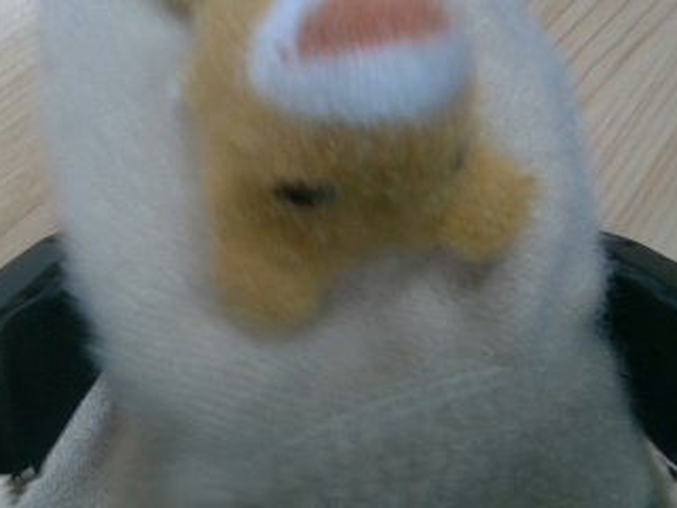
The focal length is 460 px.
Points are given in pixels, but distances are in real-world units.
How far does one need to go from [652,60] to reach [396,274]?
0.11 metres

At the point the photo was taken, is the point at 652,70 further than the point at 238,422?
Yes

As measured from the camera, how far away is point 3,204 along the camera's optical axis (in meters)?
0.10

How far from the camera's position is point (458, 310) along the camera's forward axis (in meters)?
0.07

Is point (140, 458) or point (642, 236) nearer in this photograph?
point (140, 458)

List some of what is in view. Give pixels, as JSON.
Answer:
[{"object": "glove", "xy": [331, 263]}]

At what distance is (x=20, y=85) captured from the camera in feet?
0.35

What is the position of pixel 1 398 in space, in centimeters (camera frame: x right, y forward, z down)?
(-4.3, 5.5, 1.9)

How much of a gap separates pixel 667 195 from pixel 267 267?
0.341 feet

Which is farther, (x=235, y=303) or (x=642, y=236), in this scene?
(x=642, y=236)

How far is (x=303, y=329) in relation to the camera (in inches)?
2.40

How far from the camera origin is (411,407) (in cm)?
6.3

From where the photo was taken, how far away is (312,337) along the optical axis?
0.201 ft

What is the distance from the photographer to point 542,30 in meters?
0.12

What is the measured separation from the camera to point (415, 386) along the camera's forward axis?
6.4 cm

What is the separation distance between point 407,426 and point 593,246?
44 mm

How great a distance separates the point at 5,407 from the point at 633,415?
0.10 metres

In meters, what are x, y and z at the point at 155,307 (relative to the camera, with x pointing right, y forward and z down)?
(-0.025, 0.062, 0.007)
